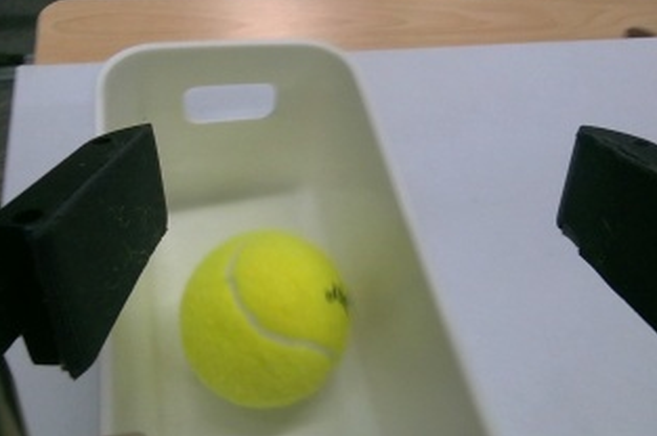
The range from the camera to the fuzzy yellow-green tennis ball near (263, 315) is 6.3 in.
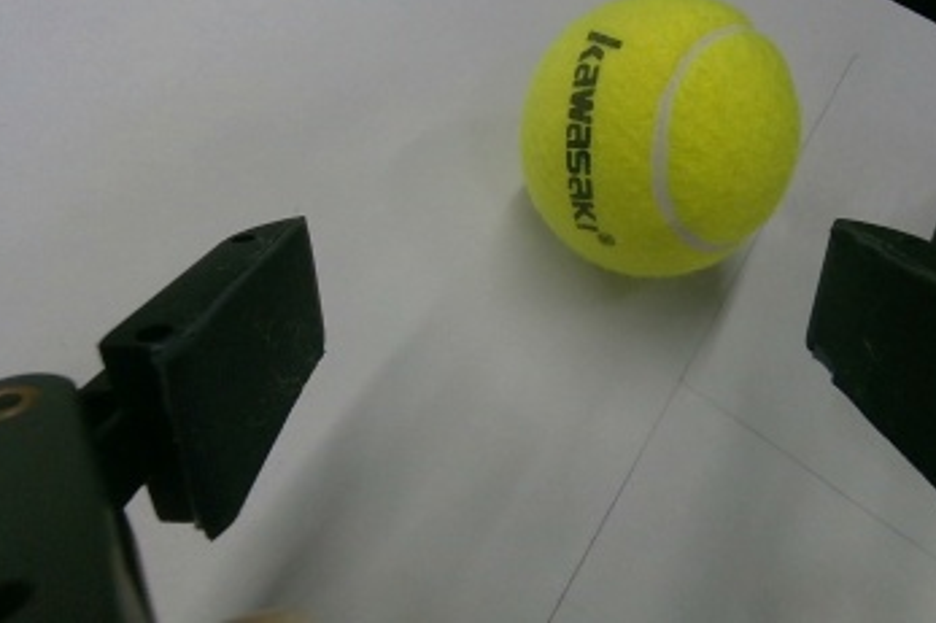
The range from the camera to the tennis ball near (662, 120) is 4.6 in.
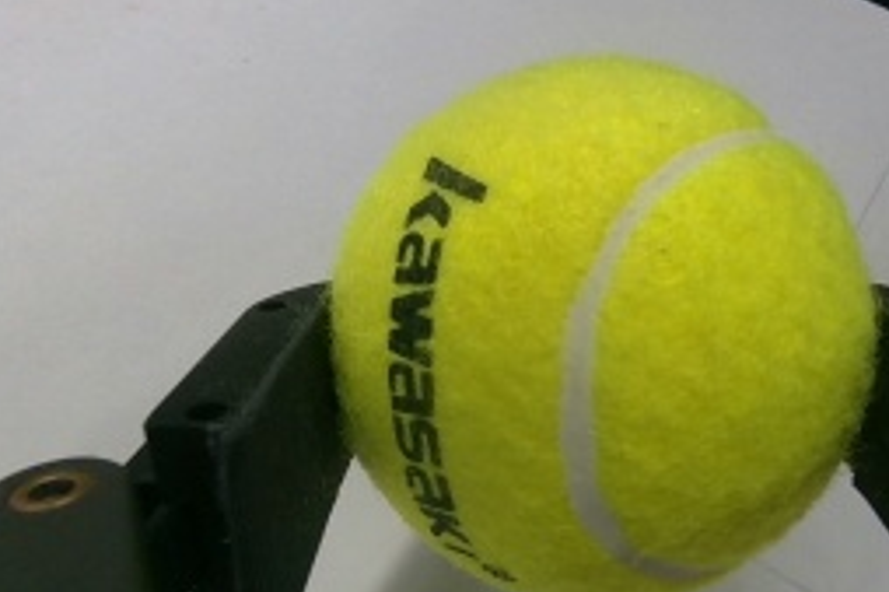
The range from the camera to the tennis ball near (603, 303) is 2.5 in.
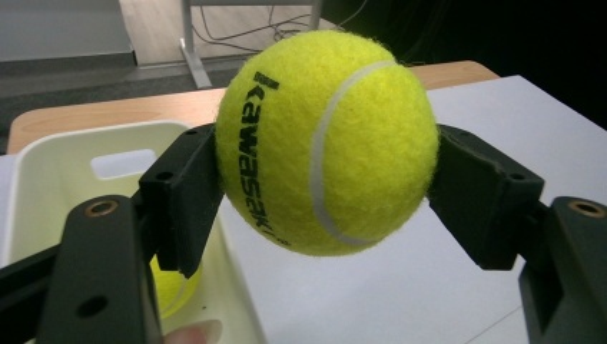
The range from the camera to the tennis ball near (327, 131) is 2.5 in.
